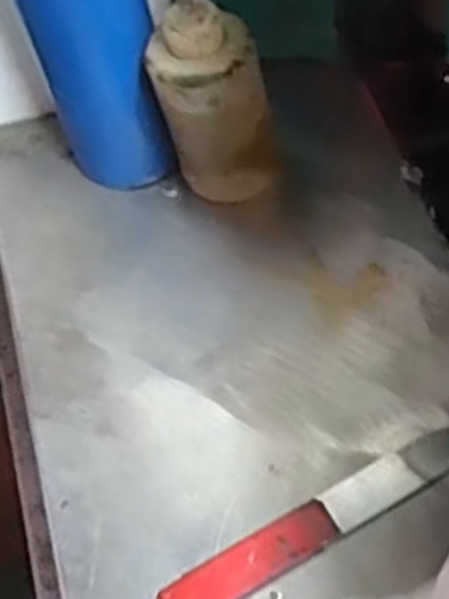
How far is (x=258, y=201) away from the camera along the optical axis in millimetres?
545

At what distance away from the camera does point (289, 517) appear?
0.42 m

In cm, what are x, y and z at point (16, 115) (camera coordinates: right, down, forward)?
(-12.4, -11.1, 58.7)

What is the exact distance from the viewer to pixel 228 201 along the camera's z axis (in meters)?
0.54

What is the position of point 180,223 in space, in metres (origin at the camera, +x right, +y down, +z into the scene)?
(-0.024, -0.043, 0.544)

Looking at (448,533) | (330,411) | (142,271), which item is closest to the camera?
(448,533)

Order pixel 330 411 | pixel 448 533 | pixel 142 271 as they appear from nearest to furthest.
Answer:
pixel 448 533 < pixel 330 411 < pixel 142 271

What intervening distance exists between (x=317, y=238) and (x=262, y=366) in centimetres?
8.7

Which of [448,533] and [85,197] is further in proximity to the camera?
[85,197]

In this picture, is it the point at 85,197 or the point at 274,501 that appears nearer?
the point at 274,501

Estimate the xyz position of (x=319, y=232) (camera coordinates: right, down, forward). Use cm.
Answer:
(5.3, -3.7, 52.1)

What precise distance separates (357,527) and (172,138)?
0.23 meters

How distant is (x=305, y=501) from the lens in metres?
0.43

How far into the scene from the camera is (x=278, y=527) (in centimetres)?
42.2

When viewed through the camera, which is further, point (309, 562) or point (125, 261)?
point (125, 261)

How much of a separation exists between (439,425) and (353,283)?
9.6 cm

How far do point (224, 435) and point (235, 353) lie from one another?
49 millimetres

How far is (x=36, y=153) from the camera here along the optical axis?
1.866ft

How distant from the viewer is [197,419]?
462mm

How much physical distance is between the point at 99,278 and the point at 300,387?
0.442 ft

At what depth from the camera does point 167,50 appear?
46.5cm

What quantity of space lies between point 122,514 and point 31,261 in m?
0.16

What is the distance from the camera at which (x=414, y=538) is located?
40.5cm
